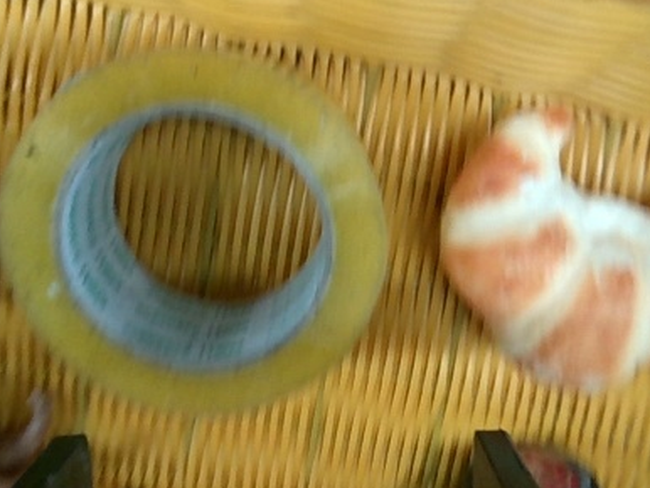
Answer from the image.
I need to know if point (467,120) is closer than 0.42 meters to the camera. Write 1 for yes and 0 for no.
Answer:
1
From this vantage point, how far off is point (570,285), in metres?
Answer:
0.193
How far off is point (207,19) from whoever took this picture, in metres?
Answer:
0.206
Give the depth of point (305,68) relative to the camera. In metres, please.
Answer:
0.218
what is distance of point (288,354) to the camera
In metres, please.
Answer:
0.197
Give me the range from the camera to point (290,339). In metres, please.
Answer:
0.197
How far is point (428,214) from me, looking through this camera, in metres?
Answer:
0.232
